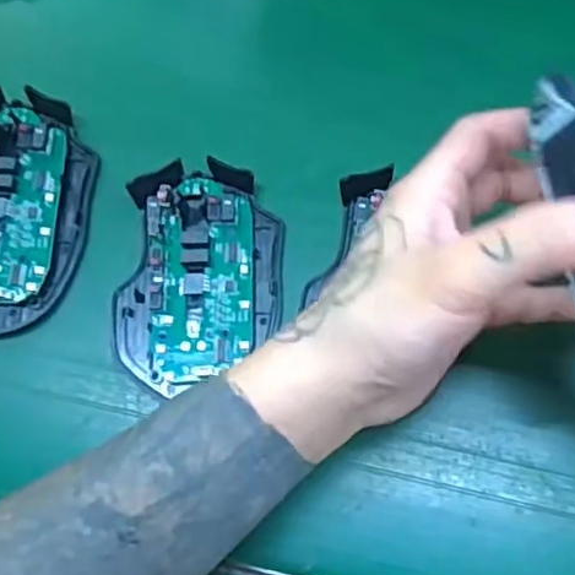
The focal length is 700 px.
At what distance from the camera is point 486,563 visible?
0.288m

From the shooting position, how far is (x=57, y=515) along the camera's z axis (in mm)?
247

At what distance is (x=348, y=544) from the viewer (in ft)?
0.975

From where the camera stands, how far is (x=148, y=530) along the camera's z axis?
0.244 meters

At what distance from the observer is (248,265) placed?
1.117 feet

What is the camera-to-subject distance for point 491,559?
0.944 ft

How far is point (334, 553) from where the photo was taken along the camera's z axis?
0.296 metres

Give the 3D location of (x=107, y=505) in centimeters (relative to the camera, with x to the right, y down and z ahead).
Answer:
(-5.9, 7.5, 24.4)

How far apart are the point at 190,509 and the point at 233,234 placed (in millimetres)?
144

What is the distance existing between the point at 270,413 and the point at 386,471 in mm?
89

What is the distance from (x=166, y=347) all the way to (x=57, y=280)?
65 mm

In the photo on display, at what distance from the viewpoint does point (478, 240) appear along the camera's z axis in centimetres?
21.1

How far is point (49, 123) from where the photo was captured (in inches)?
14.87

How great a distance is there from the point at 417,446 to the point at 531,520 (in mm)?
60

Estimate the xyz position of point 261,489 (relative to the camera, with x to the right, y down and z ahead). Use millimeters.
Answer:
(-8, 73, 250)

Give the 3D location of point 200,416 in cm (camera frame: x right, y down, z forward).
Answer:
(-2.8, 4.5, 24.5)
